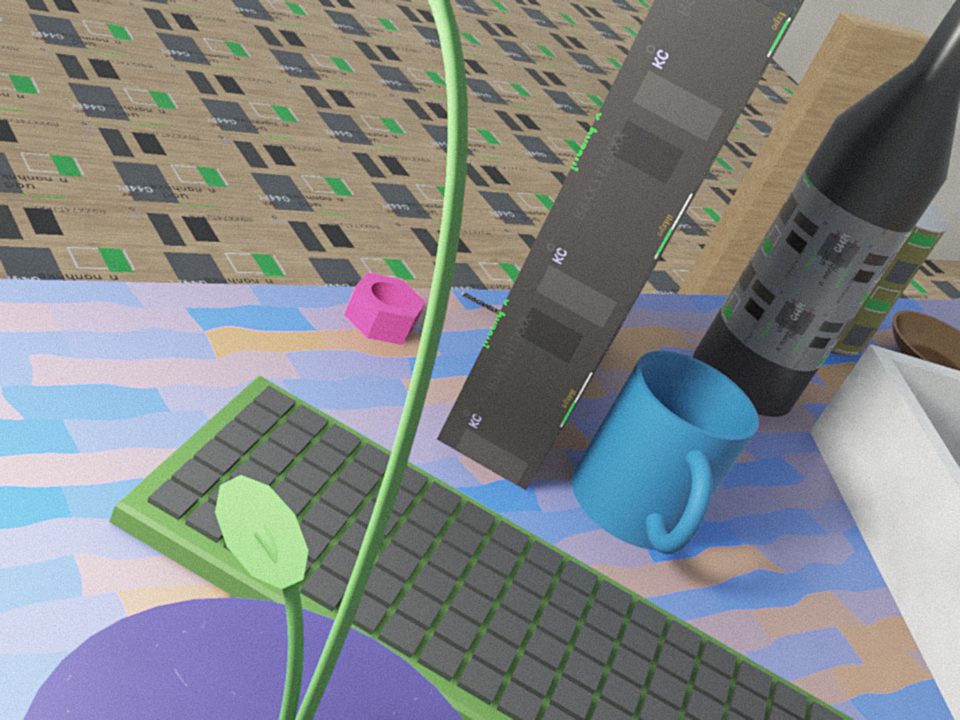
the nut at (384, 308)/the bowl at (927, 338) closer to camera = The nut.
